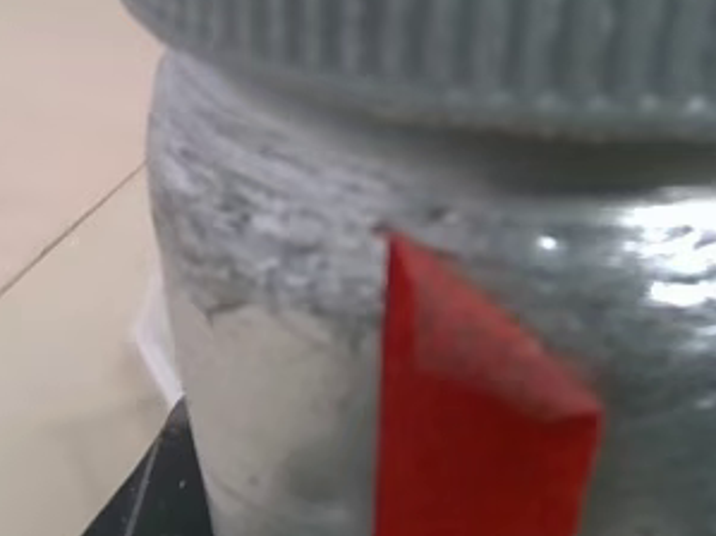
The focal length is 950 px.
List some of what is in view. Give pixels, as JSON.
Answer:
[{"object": "jar", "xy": [556, 486]}]

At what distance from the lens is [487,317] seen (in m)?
0.05

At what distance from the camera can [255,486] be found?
0.178 feet

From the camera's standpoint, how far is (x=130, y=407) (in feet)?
0.82

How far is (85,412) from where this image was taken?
248 millimetres

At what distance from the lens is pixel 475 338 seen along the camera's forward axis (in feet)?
0.17

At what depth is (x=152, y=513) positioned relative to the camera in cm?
6.8

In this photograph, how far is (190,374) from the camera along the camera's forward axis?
2.24 inches

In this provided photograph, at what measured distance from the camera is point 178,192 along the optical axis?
5.9 cm
